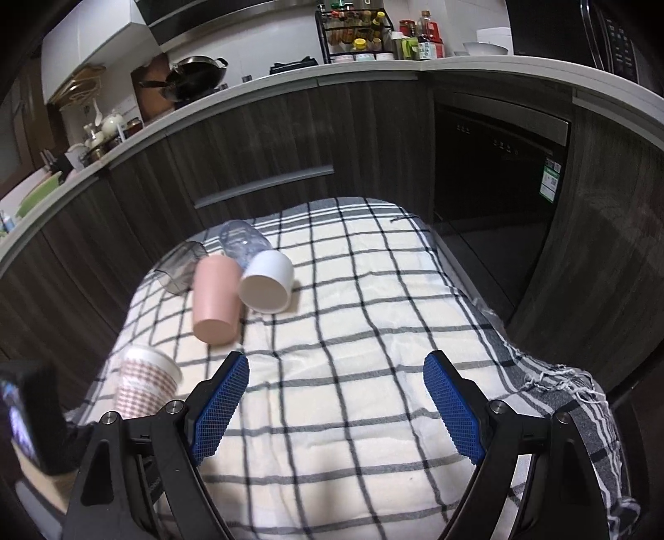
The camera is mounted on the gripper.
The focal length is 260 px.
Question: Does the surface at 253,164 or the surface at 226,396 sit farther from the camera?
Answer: the surface at 253,164

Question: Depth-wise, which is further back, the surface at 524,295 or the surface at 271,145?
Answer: the surface at 271,145

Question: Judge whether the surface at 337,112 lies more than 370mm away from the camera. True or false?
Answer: true

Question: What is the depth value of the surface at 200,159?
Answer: 783mm

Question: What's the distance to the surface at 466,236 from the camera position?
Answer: 797mm

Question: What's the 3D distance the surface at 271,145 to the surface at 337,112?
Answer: 263mm

